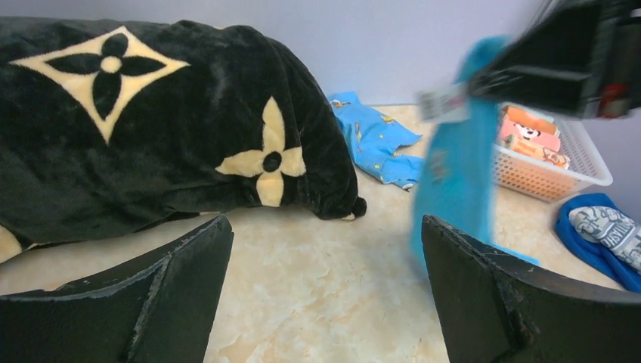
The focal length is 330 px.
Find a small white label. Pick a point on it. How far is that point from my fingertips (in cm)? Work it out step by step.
Where the fingertips would meet: at (325, 224), depth ~ 14.9 cm
Small white label: at (444, 106), depth ~ 26.1 cm
Ahead = object depth - fingertip depth = 26.1 - 14.9 = 11.2 cm
Right of the fingertips ~ 9.5 cm
Down from the fingertips ~ -8.0 cm
Distance = sqrt(ahead**2 + right**2 + down**2) = sqrt(11.2**2 + 9.5**2 + (-8.0)**2) = 16.7 cm
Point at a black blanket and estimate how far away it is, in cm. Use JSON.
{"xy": [168, 121], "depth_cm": 36.3}
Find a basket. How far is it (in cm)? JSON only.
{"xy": [526, 174], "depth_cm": 62.7}
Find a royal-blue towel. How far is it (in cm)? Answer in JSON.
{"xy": [593, 252], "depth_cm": 58.7}
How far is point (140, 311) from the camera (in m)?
0.077
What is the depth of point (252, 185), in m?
0.442
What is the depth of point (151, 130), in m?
0.356
